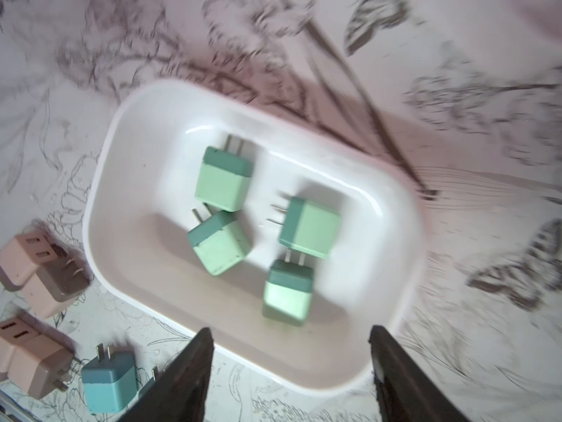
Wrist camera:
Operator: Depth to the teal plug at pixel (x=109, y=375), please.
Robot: Around 9.3 in
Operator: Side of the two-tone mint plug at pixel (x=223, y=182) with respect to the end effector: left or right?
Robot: Left
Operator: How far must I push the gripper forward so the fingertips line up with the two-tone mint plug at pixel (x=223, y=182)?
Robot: Around 5.3 in
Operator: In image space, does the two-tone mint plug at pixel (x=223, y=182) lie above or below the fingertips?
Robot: Above
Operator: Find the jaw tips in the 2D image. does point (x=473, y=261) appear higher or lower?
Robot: Higher
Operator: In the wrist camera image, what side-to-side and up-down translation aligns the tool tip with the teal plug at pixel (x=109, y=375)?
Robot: 7.3 in to the left / 6.2 in down
